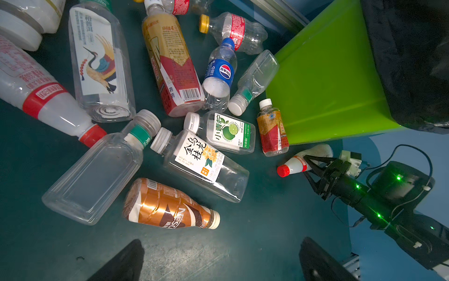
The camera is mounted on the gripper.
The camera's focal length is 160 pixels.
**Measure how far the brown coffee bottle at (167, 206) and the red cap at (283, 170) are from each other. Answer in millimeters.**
304 millimeters.

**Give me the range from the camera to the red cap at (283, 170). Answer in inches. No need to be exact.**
16 inches.

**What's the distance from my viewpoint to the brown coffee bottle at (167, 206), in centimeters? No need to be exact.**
22 centimeters.

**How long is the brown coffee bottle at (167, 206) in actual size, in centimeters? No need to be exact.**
16 centimeters.

